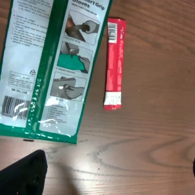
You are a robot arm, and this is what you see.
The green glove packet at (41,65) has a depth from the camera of 0.263 m.
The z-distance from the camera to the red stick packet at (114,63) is 0.302 m.
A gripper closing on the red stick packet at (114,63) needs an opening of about 0.030 m.
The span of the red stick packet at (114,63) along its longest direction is 0.158 m.
